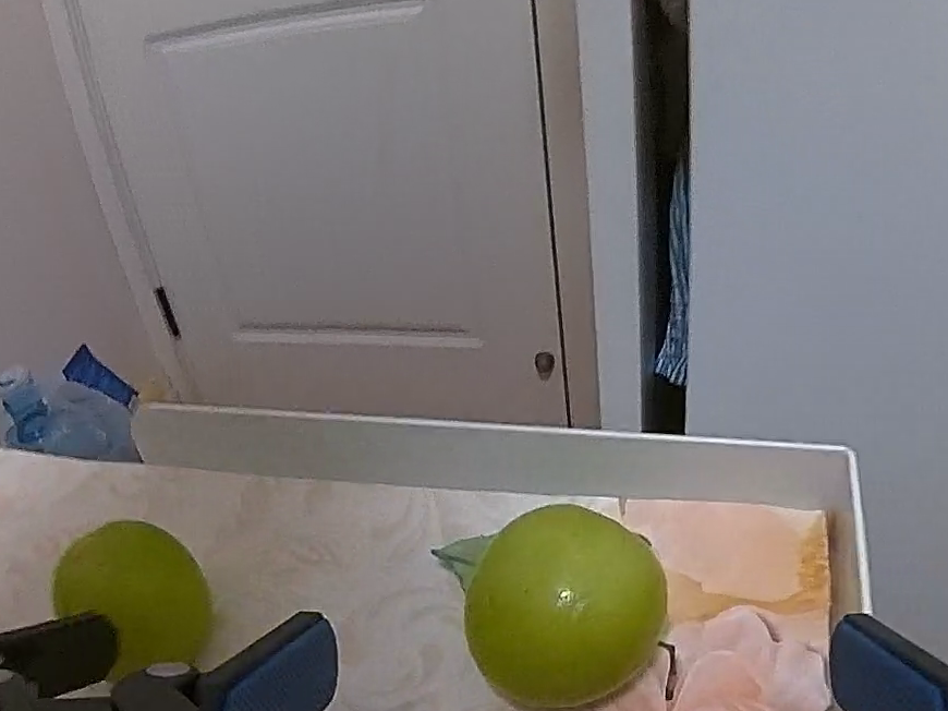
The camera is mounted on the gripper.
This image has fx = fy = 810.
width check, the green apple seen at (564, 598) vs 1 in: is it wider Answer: yes
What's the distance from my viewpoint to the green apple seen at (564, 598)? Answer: 8.2 in
